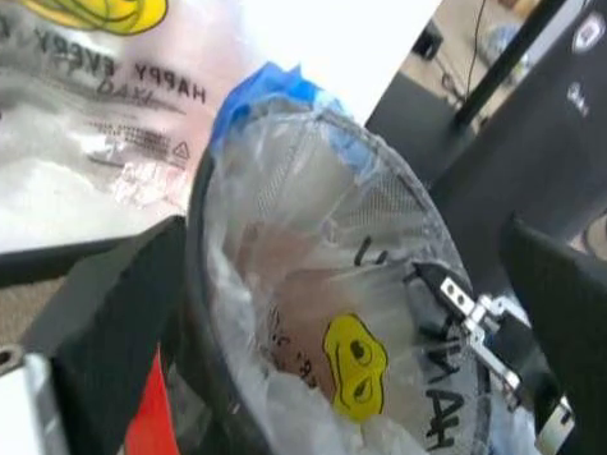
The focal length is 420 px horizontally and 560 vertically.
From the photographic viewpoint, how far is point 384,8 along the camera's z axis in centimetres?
57.9

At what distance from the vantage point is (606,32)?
0.602 metres

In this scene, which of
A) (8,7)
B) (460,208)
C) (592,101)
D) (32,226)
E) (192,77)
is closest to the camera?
(8,7)

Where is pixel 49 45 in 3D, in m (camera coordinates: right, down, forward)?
(-0.220, -0.118, 0.362)

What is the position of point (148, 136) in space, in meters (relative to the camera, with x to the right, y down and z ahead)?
(-0.165, -0.073, 0.448)

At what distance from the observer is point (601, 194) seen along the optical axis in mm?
647

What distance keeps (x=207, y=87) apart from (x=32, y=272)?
1.086ft

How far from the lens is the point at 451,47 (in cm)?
225.2

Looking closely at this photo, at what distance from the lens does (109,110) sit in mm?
415

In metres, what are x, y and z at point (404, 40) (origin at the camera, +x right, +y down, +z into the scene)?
(0.160, -0.220, 0.652)

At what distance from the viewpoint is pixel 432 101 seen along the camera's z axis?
1.494 meters

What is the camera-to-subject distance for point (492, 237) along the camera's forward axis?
738 millimetres

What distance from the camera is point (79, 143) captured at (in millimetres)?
429

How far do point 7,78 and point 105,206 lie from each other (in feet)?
0.646

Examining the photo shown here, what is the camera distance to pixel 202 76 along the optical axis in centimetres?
41.4

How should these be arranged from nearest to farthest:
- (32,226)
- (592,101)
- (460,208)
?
(32,226) < (592,101) < (460,208)

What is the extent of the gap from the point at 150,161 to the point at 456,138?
4.046 feet

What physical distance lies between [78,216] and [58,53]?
0.702 ft

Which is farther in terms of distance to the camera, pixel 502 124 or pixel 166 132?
pixel 502 124

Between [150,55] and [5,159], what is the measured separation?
17.1cm

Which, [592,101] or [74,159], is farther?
[592,101]

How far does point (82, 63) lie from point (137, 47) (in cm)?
5.0
